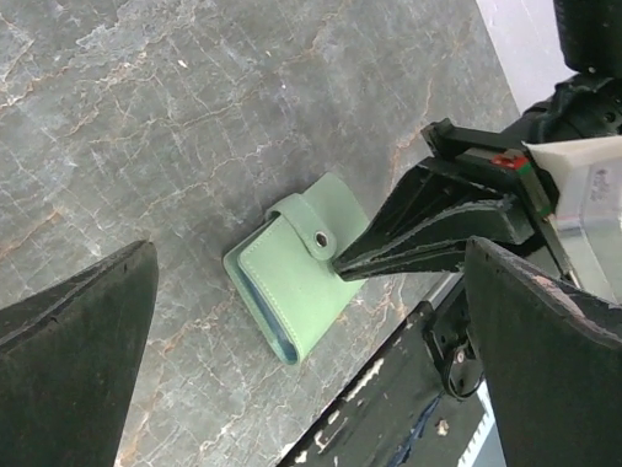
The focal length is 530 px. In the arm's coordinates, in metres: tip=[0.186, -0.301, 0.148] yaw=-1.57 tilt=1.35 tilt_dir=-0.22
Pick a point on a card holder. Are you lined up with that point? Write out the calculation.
Card holder: pixel (290, 288)
Where the gripper would land if it went straight down: (98, 308)
Error right in the image ≈ 0.095 m
Error up in the image ≈ 0.019 m
Image right, in the arm's axes = (cos(yaw), sin(yaw)) = (cos(-1.57), sin(-1.57)) = (0.001, -1.000)
Image up, in the arm's axes = (-sin(yaw), cos(yaw)) = (1.000, 0.001)
Move = error right × image right + error up × image up = 0.095 × (0.001, -1.000) + 0.019 × (1.000, 0.001) = (0.019, -0.095) m
Goal = tip + move = (0.186, -0.301) + (0.019, -0.095) = (0.205, -0.396) m
Distance to move = √(0.019² + (-0.095)²) = 0.097 m
Lined up (within 0.02 m)? 0.097 ≥ 0.02, so no
